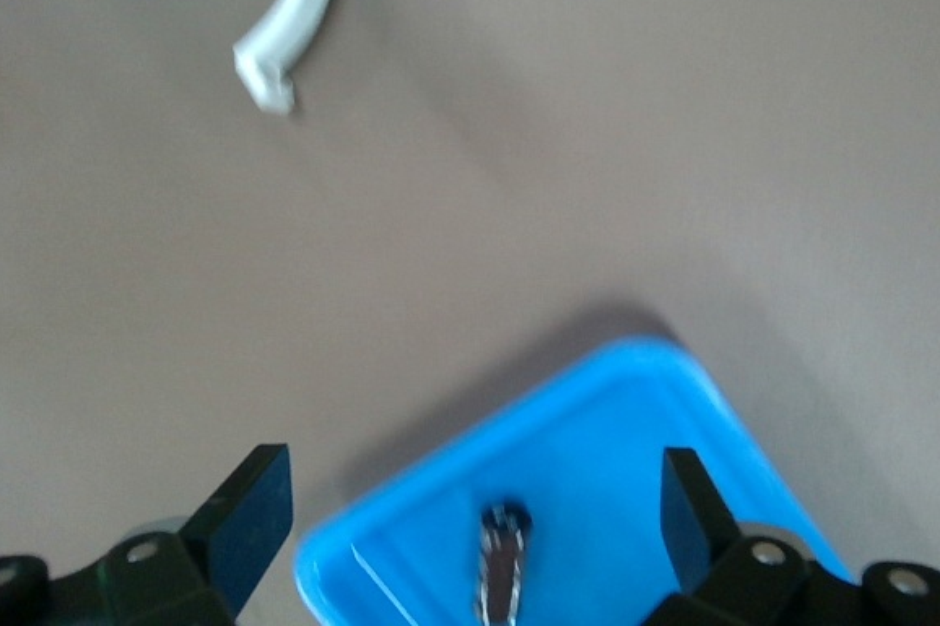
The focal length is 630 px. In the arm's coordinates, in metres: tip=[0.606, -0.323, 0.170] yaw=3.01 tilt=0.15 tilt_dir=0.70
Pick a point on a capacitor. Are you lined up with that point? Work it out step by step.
Capacitor: at (506, 579)
Spot straight below the gripper: (529, 295)
Offset right in the image: about -0.013 m
Offset up in the image: about -0.158 m
Image right, in the arm's axes = (cos(yaw), sin(yaw)) = (cos(3.01), sin(3.01)) = (-0.991, 0.131)
Image up, in the arm's axes = (-sin(yaw), cos(yaw)) = (-0.131, -0.991)
Move = offset right * image right + offset up * image up = -0.013 * (-0.991, 0.131) + (-0.158) * (-0.131, -0.991) = (0.034, 0.155) m
Goal = tip + move = (0.606, -0.323) + (0.034, 0.155) = (0.640, -0.168) m
Distance to move = sqrt(0.034^2 + 0.155^2) = 0.159 m
Lined up (within 0.02 m)? 0.159 >= 0.02, so no
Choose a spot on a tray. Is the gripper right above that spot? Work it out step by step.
Tray: at (641, 415)
Spot straight below the gripper: (529, 295)
Offset right in the image: about 0.060 m
Offset up in the image: about -0.068 m
Image right, in the arm's axes = (cos(yaw), sin(yaw)) = (cos(3.01), sin(3.01)) = (-0.991, 0.131)
Image up, in the arm's axes = (-sin(yaw), cos(yaw)) = (-0.131, -0.991)
Move = offset right * image right + offset up * image up = 0.060 * (-0.991, 0.131) + (-0.068) * (-0.131, -0.991) = (-0.051, 0.075) m
Goal = tip + move = (0.606, -0.323) + (-0.051, 0.075) = (0.555, -0.248) m
Distance to move = sqrt((-0.051)^2 + 0.075^2) = 0.091 m
Lined up (within 0.02 m)? 0.091 >= 0.02, so no
